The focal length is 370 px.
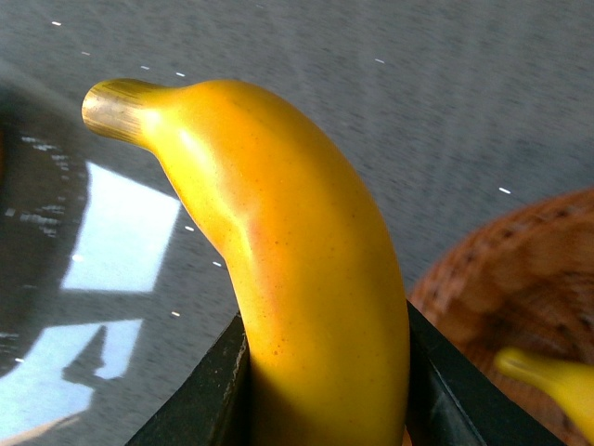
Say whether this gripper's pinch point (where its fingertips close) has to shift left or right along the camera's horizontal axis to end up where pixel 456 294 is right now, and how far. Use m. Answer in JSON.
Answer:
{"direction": "right", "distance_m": 0.068}

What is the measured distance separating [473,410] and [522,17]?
297 mm

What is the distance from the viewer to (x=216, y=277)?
0.930 feet

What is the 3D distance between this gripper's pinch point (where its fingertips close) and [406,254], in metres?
0.160

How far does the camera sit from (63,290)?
0.318 metres

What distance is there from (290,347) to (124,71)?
0.365m

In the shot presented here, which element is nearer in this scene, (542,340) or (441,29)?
(542,340)

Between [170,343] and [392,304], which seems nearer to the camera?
[392,304]

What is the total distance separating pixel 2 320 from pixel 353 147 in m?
0.342

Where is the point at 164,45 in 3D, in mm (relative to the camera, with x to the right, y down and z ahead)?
(-123, -170, 341)

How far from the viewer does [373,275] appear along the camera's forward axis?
0.072 m

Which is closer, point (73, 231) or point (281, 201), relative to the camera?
point (281, 201)

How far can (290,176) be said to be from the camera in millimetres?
74

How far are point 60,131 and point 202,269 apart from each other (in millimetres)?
210

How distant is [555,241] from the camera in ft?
0.587

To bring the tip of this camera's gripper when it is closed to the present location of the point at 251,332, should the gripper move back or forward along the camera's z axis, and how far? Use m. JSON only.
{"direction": "back", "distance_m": 0.027}

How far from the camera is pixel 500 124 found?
0.247m

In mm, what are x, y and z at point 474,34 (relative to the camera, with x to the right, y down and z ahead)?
(130, -141, 267)

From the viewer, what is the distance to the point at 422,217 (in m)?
0.248

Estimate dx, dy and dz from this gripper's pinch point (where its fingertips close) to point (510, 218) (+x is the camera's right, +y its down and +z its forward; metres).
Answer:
(0.094, -0.027, 0.075)

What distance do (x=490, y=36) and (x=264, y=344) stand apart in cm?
29.0

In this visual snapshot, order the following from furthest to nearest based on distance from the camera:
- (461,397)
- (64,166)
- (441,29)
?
(64,166), (441,29), (461,397)

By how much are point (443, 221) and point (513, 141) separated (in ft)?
0.230

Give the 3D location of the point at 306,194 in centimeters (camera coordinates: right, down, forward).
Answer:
(0.2, -0.6, 7.3)

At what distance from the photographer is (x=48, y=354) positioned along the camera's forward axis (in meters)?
0.309

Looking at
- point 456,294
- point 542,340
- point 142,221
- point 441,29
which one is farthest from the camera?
point 142,221

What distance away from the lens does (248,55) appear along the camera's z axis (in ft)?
1.033
